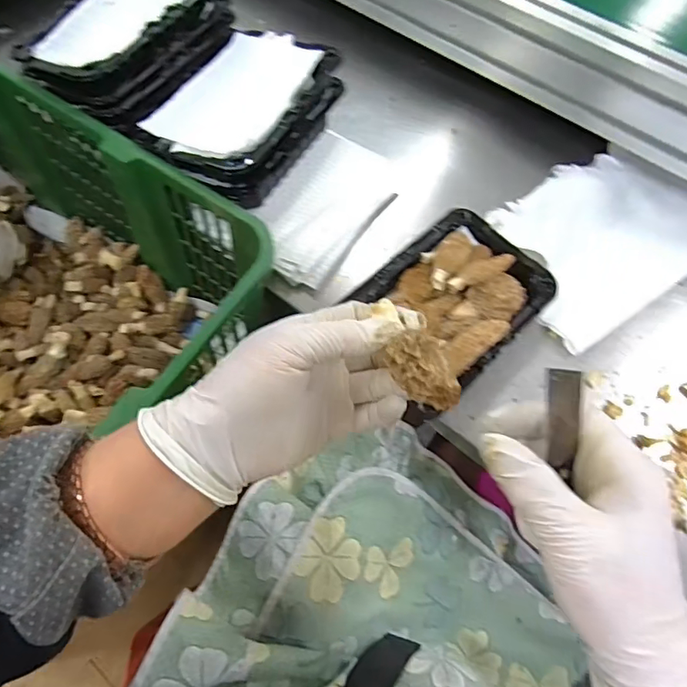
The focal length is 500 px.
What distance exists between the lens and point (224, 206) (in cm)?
42.0

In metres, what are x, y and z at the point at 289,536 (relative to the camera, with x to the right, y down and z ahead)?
(-0.045, 0.162, 0.422)

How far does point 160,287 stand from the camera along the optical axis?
601mm

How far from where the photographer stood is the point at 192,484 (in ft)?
0.82

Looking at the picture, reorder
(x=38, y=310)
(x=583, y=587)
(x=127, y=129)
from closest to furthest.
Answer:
(x=583, y=587)
(x=127, y=129)
(x=38, y=310)

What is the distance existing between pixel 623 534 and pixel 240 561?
1.022ft

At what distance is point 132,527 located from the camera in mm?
244

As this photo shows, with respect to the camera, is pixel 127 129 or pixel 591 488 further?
pixel 127 129

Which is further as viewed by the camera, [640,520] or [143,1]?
[143,1]

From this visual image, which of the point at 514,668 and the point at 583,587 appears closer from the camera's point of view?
the point at 583,587

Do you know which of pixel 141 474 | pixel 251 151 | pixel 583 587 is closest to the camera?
pixel 583 587

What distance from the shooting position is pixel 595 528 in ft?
0.69

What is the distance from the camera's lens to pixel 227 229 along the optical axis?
1.491 feet

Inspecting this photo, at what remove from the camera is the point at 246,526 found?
1.403ft

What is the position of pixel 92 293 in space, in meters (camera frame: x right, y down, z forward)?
(-0.301, -0.060, 0.603)

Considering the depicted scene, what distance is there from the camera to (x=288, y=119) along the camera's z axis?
438 millimetres

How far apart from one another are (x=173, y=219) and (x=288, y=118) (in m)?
0.15

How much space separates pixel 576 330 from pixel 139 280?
480 mm

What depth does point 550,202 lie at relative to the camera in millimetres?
512

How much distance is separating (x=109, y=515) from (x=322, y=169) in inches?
15.09

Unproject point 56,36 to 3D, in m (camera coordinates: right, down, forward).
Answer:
(-0.281, -0.300, 0.491)

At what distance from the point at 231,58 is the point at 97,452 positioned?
1.338ft

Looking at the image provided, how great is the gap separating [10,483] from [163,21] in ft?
1.37
